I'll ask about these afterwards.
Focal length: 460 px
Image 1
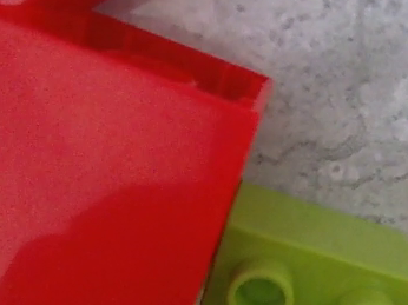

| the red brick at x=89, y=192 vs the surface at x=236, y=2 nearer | red brick at x=89, y=192 |
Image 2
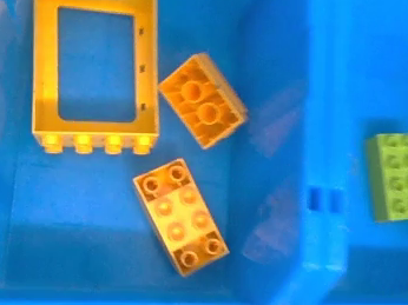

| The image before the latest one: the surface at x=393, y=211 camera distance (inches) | 3.1 |
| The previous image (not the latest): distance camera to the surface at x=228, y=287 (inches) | 2.5 |
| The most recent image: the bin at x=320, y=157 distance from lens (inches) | 8.1 |
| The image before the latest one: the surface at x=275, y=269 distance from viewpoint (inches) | 2.4 |
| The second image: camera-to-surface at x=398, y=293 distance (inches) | 12.6 |
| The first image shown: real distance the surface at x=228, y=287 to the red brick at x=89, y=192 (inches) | 0.9 |
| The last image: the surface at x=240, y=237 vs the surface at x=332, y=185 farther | surface at x=240, y=237 |
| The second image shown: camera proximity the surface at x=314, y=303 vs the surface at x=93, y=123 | surface at x=314, y=303 |
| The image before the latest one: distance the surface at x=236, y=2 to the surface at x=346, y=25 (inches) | 0.7 |
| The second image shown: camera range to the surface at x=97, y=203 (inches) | 11.2 |
